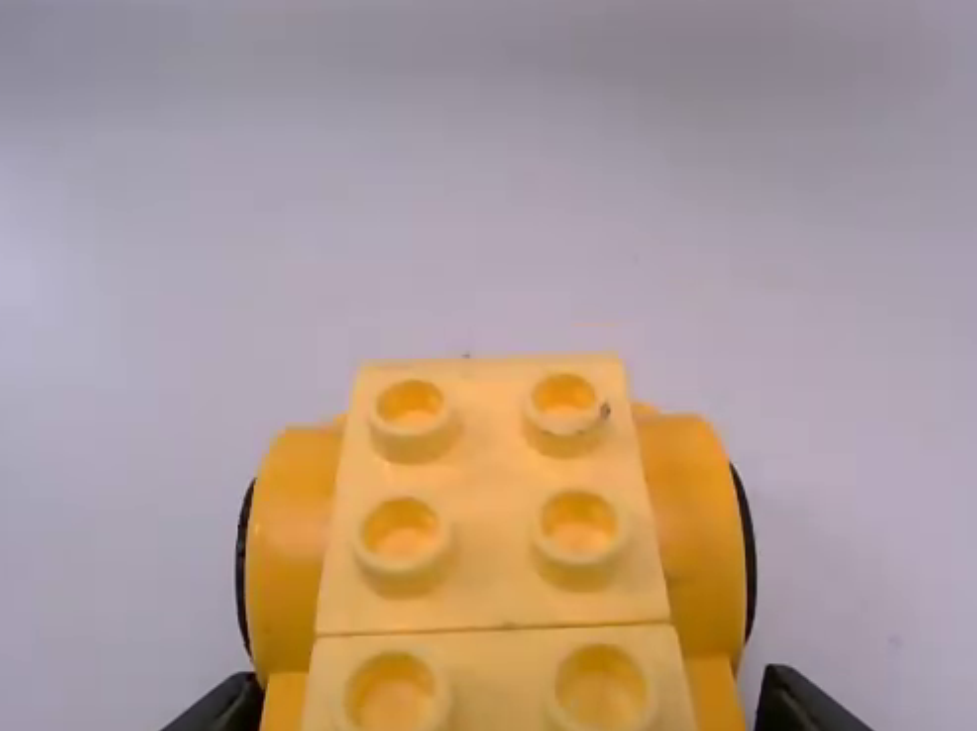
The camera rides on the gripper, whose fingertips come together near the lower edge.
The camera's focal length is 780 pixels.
The gripper-frame move from the fingertips to the yellow car at column 498, row 589 is zero centimetres to the left, three centimetres up and one centimetre back.
